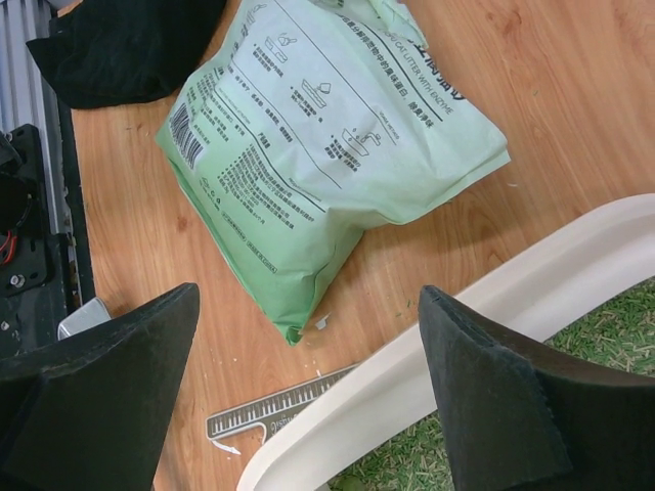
Question: side-to-side offset of the bag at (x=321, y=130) from fingertips
In cm, please. Use signs: + is left.
Answer: -0.5

Question: Along the approach direction, how far must the gripper still advance to reach the bag? In cm, please.
Answer: 14.5

